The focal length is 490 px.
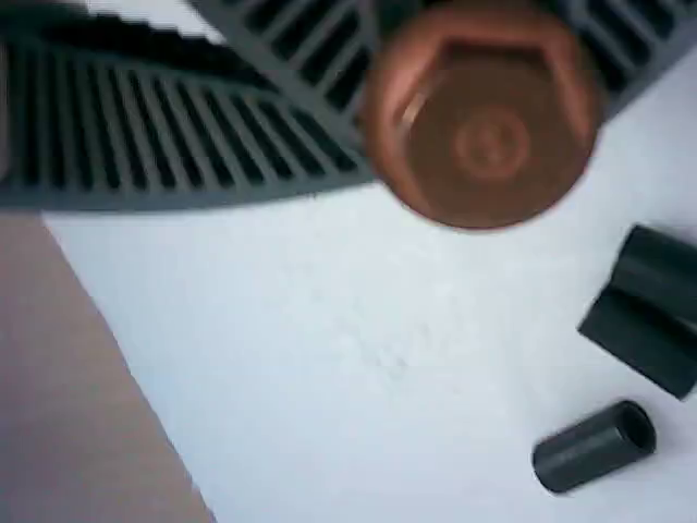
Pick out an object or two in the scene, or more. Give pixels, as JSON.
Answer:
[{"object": "copper bolt", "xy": [485, 120]}]

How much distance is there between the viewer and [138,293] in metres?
0.244

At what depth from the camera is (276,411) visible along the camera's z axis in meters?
0.249
